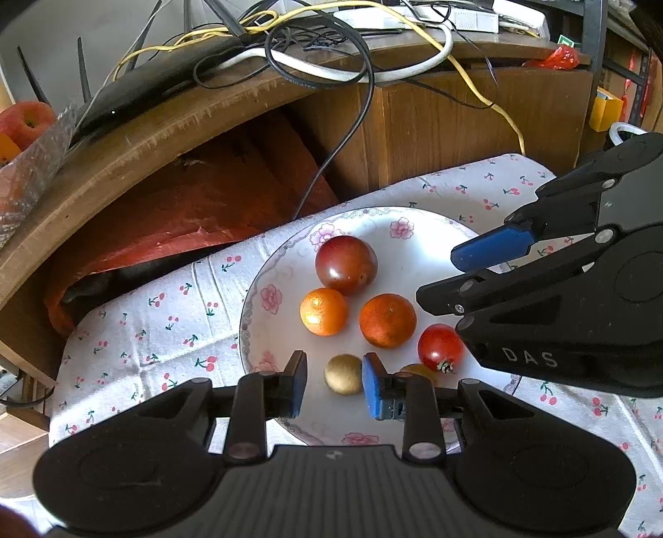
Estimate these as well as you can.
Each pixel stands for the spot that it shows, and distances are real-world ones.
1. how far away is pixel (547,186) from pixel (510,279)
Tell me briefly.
Straight line: 0.078 metres.
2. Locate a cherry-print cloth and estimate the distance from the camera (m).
(158,315), 0.239 metres
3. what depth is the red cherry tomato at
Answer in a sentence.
Its depth is about 0.165 metres.
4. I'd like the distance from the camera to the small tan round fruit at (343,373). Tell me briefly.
0.168 metres or so.
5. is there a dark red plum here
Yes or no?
Yes.
